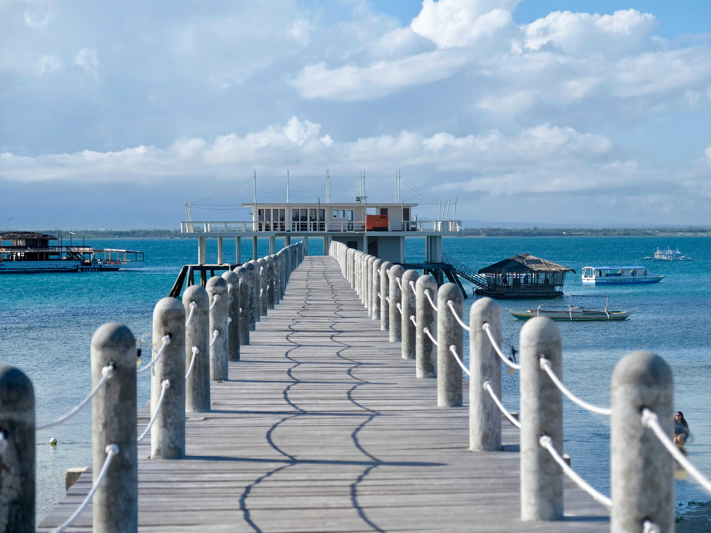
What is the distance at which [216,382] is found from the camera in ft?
28.4

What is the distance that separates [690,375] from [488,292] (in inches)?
1493

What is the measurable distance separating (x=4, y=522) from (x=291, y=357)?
7.61 meters

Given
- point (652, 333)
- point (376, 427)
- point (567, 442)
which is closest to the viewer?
point (376, 427)

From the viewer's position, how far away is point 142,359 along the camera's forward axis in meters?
27.4

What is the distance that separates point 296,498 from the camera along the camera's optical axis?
4.79m

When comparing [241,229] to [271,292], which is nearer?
[271,292]

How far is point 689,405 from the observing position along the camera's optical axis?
27197 mm

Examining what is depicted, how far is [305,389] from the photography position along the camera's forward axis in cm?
828

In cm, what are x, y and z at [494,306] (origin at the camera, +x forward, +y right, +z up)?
(543, 99, -28)

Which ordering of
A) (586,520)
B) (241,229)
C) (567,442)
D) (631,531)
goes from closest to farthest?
(631,531) → (586,520) → (567,442) → (241,229)

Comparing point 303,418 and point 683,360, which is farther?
point 683,360

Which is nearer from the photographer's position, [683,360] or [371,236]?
[683,360]

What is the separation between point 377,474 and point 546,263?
67.9 metres

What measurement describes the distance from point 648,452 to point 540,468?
1373 mm

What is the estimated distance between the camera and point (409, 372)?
9262 mm

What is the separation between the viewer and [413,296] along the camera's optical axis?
9370 millimetres

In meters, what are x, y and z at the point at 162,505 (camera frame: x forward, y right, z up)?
(4.68, -1.18, -1.46)

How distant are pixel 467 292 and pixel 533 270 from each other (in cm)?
1055

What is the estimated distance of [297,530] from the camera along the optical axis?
167 inches

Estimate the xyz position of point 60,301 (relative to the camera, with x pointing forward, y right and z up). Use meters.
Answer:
(70.76, -27.06, -3.24)

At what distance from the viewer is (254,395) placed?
7980mm

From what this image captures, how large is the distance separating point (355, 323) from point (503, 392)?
1647cm
